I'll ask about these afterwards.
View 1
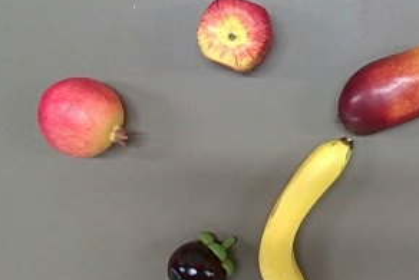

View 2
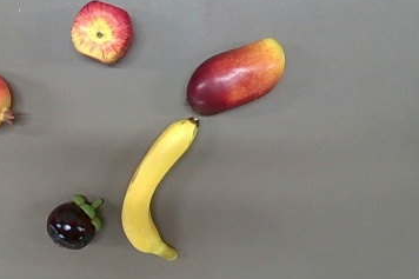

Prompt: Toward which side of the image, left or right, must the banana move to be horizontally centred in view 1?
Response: Left.

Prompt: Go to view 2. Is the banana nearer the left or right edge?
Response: Left.

